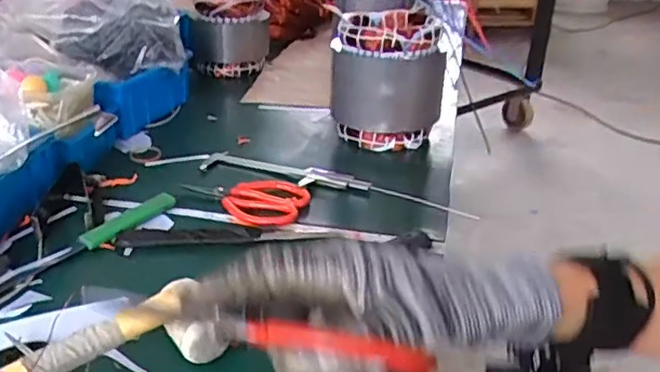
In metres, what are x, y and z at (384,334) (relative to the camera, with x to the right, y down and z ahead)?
(0.024, 0.067, 0.278)

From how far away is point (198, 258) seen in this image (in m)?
0.654

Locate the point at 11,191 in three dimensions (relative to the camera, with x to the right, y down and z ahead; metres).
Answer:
(-0.356, 0.006, 0.666)

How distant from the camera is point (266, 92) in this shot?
3.668 feet

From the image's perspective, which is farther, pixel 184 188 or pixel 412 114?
pixel 412 114

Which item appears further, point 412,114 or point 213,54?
point 213,54

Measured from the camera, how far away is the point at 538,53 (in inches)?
104.68

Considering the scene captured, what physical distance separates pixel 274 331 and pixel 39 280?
0.431 m

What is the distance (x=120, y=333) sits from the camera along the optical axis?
1.538 feet

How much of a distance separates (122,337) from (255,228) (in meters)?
0.236

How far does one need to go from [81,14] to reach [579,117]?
233.8 centimetres

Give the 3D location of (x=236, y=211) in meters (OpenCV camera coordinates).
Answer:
(-0.109, 0.030, 0.713)

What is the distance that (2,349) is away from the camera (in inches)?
20.19

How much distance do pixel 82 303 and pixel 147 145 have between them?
0.320m

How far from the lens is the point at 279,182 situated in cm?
77.7

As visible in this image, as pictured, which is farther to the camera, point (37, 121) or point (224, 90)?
point (224, 90)

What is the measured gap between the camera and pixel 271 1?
50.67 inches

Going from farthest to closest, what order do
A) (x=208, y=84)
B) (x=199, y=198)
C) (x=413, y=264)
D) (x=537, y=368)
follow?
(x=208, y=84), (x=199, y=198), (x=537, y=368), (x=413, y=264)

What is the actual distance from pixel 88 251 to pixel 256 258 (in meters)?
0.424

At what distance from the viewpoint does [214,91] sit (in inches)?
43.32

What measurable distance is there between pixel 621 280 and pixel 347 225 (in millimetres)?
384

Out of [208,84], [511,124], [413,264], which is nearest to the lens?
[413,264]

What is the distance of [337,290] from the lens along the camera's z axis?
30.0cm
